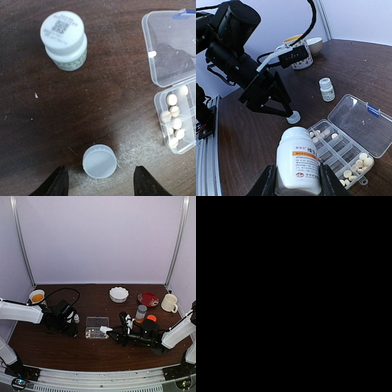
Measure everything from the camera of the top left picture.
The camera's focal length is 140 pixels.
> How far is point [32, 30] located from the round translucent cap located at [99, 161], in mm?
138 millimeters
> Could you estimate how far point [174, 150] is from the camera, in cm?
11.7 centimeters
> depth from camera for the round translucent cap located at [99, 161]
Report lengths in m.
0.107 meters
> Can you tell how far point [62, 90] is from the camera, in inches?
4.6 inches
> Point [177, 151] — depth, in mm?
116 millimeters
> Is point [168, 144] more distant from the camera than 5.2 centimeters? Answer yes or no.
yes
